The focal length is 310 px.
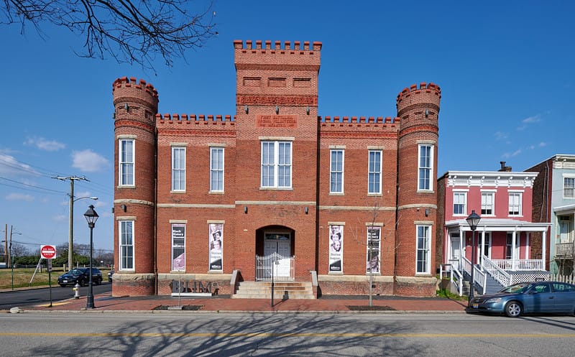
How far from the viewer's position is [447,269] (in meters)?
19.9

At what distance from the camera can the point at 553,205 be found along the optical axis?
23.0 m

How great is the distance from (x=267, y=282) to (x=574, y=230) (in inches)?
855

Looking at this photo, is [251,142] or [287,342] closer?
[287,342]

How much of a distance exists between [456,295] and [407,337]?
34.2 feet

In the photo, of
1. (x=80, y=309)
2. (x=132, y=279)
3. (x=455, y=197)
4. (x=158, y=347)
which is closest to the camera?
(x=158, y=347)

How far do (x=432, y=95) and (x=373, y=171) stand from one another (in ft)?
18.2

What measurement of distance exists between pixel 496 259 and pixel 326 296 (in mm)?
11840

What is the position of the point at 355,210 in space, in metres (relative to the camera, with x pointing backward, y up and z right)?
(-18.92, -1.96, 4.11)

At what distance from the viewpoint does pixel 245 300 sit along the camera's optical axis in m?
15.5

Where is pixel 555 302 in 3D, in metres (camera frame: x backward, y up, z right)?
(-12.71, -5.05, 10.90)

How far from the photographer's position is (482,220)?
68.6 feet

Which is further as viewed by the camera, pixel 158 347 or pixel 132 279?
pixel 132 279

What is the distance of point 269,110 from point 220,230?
7715 millimetres

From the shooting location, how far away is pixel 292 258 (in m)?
18.7

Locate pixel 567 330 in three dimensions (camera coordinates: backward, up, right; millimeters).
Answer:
(-10422, -5049, 9321)

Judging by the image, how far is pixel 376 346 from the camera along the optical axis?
822 cm

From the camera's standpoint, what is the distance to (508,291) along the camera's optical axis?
43.8ft

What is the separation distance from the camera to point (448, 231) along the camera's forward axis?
21.0m

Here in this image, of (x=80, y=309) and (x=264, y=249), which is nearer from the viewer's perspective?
(x=80, y=309)

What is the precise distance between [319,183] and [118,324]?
12349 millimetres

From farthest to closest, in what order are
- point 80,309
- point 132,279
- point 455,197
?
point 455,197 → point 132,279 → point 80,309

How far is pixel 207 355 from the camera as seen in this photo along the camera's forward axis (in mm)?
7438
